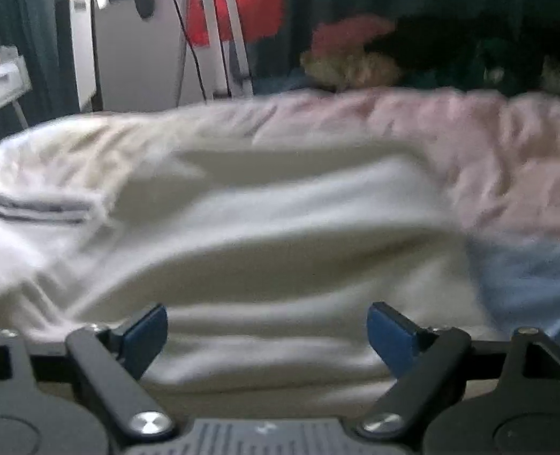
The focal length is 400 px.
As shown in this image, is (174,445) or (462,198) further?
(462,198)

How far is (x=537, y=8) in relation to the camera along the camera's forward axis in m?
1.189

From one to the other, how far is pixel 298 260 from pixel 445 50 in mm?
1212

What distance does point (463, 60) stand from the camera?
1073mm

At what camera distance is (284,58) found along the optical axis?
1.421 m

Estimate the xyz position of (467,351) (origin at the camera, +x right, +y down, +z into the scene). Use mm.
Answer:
(44, 29, 83)

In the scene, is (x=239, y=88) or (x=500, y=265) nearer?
(x=500, y=265)

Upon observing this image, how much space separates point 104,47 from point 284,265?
5.888 ft

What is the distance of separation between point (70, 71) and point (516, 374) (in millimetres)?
1101

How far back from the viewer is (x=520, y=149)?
14.66 inches

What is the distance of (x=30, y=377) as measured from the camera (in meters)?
0.063

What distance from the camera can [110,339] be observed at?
9.7 cm

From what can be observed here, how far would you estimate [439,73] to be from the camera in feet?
3.537

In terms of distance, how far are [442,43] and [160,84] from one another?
1.168 metres

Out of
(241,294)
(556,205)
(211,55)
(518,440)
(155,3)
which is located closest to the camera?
(518,440)

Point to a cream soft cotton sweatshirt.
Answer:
(272, 230)

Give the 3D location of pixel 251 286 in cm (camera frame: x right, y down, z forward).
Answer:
(-1.5, 3.1, 20.7)

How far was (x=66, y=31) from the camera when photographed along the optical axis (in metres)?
0.829
